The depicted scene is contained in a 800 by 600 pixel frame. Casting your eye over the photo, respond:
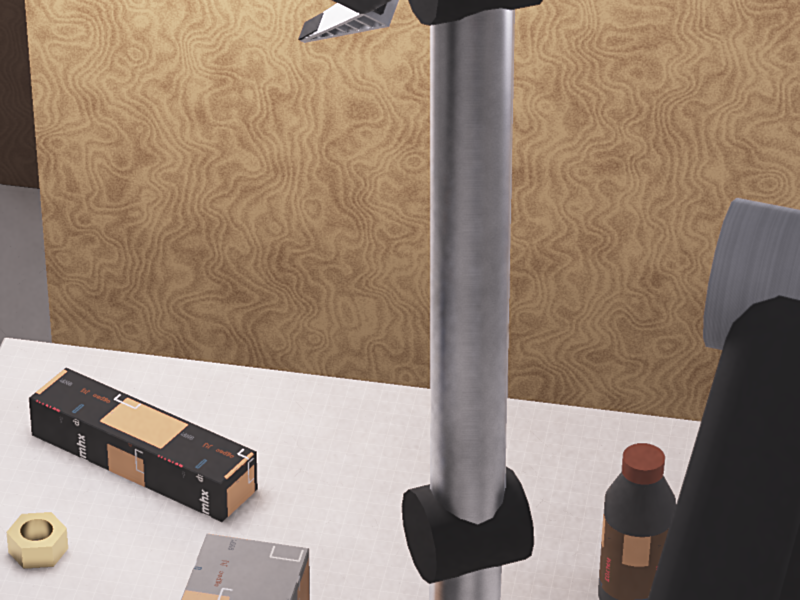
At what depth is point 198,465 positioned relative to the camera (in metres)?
2.118

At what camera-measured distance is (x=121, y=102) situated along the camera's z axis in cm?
233.1

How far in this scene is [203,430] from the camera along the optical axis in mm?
2151

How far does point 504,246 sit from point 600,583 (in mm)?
438

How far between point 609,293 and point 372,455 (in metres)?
0.287

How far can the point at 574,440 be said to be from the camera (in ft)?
7.242

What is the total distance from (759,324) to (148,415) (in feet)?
3.257

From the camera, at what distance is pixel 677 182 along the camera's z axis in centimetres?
228.1

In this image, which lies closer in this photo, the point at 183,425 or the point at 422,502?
the point at 422,502

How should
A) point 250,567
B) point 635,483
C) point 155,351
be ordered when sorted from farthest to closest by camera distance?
point 155,351 > point 635,483 > point 250,567

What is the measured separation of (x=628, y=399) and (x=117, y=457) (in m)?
0.489

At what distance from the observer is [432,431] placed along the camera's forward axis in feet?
5.840

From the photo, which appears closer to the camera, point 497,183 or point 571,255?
point 497,183

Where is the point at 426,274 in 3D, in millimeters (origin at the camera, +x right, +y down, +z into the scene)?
(22, -21, 2380)

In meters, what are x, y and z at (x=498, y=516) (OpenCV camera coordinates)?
(0.063, 0.138, 1.804)

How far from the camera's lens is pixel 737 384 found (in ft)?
4.015

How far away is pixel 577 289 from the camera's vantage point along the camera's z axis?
2.362 meters
